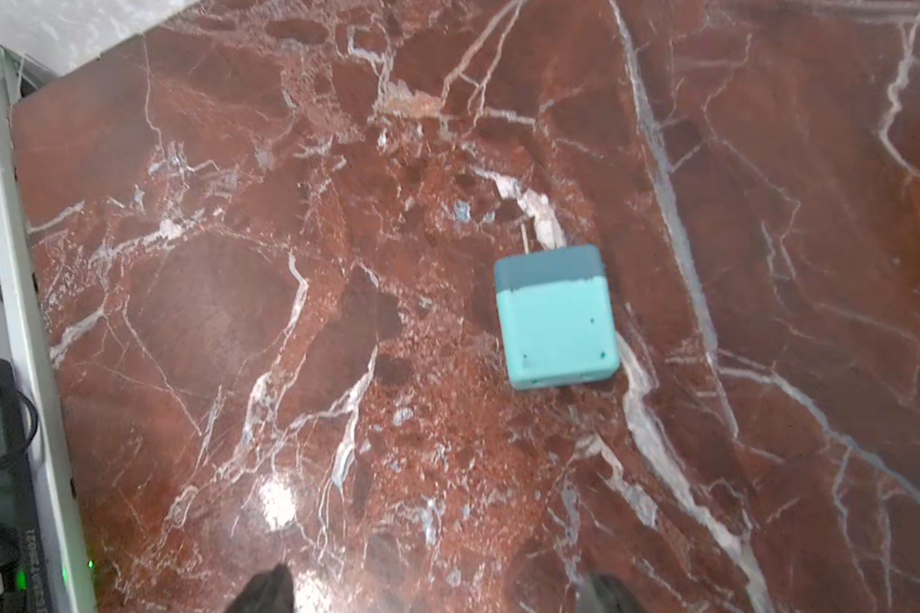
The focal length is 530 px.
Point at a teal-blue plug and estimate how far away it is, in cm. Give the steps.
Pixel: (550, 288)
Edge pixels: (546, 251), (566, 384)
Span in pixels = √((566 - 546)² + (384 - 251)²) = 134 px
Physical span ≈ 4.7 cm
Depth = focal length × physical span / span in pixels = 530 × 4.7 / 134 = 18.6 cm
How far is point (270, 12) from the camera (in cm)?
30.4
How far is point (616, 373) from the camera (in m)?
0.21
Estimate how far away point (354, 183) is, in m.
0.26
